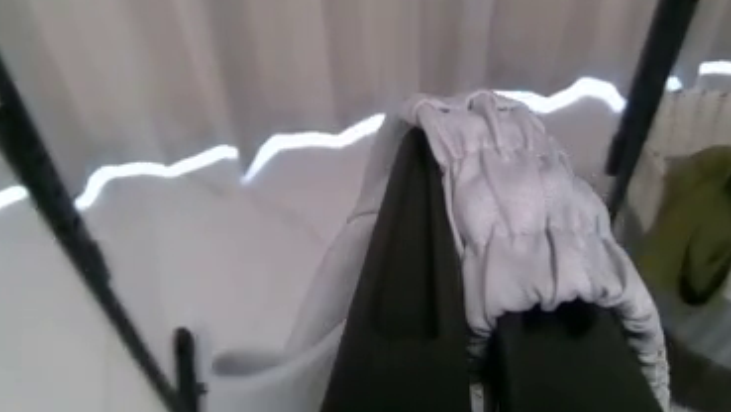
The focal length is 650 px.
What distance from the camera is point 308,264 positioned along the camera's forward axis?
138.6 cm

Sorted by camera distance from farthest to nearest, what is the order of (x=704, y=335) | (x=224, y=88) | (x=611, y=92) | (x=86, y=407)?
1. (x=611, y=92)
2. (x=224, y=88)
3. (x=86, y=407)
4. (x=704, y=335)

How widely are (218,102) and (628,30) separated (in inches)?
40.03

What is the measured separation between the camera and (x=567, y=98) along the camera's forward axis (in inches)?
66.10

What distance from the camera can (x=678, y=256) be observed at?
85.2 centimetres

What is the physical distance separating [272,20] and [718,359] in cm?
103.7

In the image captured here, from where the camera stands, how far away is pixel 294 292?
4.404ft

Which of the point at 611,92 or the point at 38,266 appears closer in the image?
the point at 38,266

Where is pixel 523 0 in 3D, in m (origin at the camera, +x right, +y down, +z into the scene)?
(0.369, -0.471, 1.424)

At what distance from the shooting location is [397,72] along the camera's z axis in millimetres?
1482

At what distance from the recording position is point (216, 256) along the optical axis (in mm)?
1408

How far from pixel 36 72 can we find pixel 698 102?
4.079ft

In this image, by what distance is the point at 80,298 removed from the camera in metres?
1.341

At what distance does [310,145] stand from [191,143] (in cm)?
28.1

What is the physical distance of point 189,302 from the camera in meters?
1.342

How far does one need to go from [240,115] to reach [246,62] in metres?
0.132

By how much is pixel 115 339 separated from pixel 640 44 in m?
1.386

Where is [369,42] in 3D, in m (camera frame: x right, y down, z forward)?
(0.015, -0.368, 1.423)

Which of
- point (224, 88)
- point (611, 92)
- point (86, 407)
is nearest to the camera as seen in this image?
point (86, 407)

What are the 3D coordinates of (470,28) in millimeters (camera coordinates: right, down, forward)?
(244, -404, 1424)

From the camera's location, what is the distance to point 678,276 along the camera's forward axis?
0.872 m

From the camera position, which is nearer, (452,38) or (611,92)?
(452,38)

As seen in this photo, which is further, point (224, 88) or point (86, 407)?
point (224, 88)
